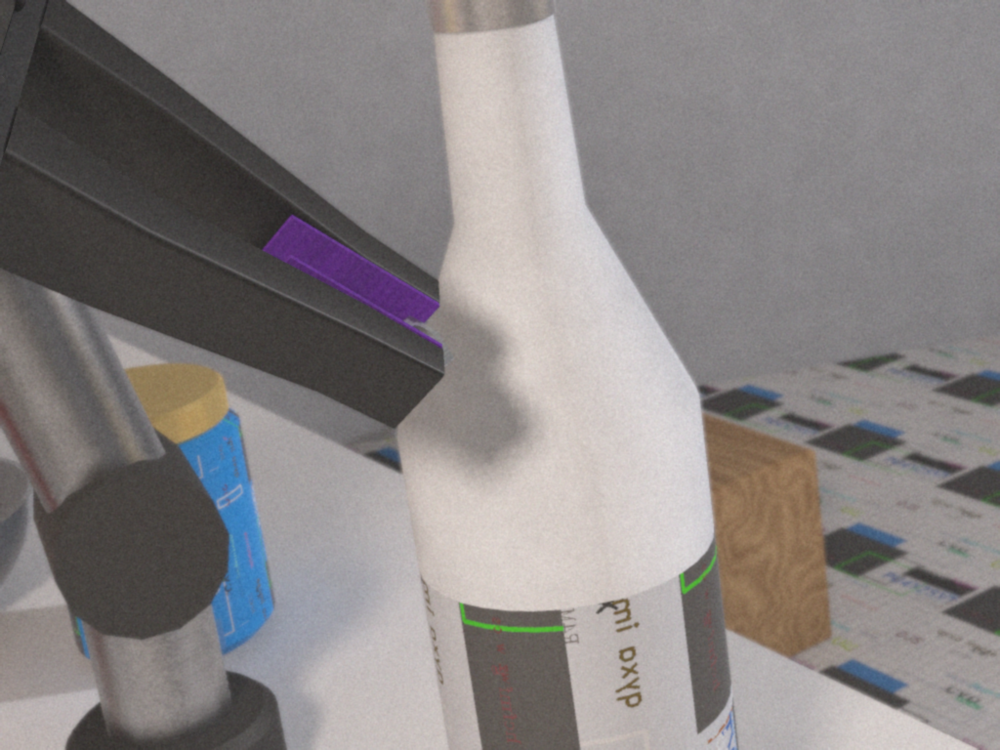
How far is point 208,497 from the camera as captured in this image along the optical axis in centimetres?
61.3

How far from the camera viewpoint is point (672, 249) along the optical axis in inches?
130.35

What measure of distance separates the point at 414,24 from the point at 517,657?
2776 mm

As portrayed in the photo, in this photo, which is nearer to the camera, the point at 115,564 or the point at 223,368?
the point at 115,564

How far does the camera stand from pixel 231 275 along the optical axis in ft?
1.096

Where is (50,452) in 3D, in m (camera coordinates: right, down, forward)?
(-0.146, 0.025, 0.604)

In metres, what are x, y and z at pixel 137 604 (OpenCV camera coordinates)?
(-0.120, 0.076, 0.614)

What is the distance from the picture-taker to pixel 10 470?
888mm

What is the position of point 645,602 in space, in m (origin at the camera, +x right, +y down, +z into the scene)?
(0.035, 0.054, 0.444)

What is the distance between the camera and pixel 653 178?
3267 mm

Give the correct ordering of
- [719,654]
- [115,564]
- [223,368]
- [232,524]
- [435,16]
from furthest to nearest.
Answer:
[223,368] > [232,524] > [115,564] > [719,654] > [435,16]

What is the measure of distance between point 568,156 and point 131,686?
0.955 feet

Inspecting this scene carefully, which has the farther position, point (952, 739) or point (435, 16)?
point (952, 739)

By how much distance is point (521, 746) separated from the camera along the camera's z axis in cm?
45.5

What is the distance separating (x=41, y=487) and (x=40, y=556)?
0.314 meters

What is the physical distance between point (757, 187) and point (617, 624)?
291.0 centimetres

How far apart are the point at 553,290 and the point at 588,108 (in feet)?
9.262

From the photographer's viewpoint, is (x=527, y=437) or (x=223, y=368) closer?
(x=527, y=437)

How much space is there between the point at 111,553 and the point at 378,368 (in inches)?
10.88

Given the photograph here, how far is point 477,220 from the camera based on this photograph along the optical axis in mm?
435

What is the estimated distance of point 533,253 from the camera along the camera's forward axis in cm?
43.2

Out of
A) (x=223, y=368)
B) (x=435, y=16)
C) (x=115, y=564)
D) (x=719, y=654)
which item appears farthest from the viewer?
(x=223, y=368)

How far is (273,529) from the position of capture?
905 millimetres
